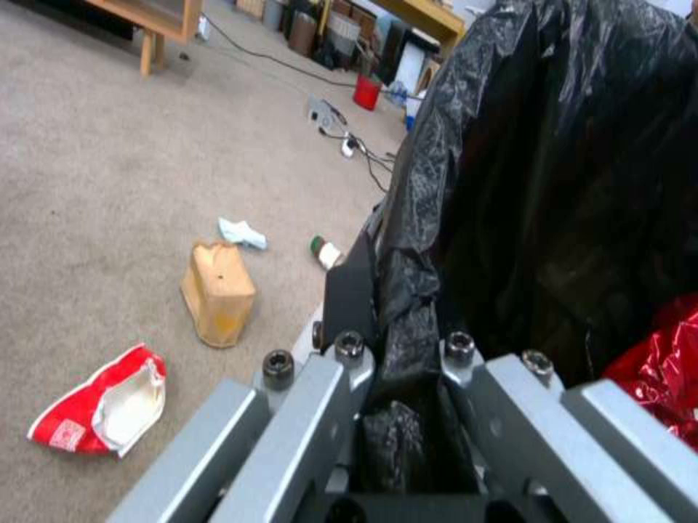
In the real world, how wide is the brown paper bag at pixel (218,293)? Round it.
0.13 m

What's the depth of the crushed red-and-white cup at pixel (102,404) in this frame? Round it.
0.45 m

What's the distance to the brown paper bag at pixel (218,293) from the camera position? Round it.
0.64 m

From the crushed red-and-white cup at pixel (102,404), how far is the brown paper bag at pixel (218,293)? Round it.
0.23 m

